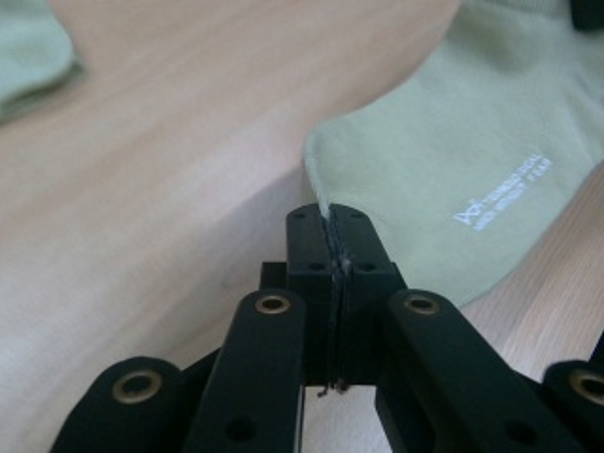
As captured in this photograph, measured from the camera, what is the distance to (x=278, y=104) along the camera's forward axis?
0.215 meters

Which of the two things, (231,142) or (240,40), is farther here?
(240,40)

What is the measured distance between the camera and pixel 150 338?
14.5 cm

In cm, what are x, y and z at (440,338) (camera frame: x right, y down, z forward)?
(2.2, 1.8, 6.5)

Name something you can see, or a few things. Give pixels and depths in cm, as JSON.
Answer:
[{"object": "sock", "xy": [501, 195], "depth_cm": 13.4}]

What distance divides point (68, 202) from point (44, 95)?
0.204 ft

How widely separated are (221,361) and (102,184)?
0.141 metres

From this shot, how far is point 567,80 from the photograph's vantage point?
0.161 m

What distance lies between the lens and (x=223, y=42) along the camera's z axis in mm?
232

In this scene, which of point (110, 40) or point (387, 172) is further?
point (110, 40)

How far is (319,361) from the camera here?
0.084m

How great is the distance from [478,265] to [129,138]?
156 millimetres

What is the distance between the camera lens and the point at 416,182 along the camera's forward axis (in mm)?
140

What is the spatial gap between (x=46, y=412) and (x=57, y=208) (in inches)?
3.08

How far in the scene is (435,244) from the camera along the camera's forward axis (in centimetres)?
12.2

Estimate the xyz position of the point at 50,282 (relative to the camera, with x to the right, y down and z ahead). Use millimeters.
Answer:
(-94, 21, 149)

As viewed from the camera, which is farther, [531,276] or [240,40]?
[240,40]

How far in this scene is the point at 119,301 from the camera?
150 millimetres
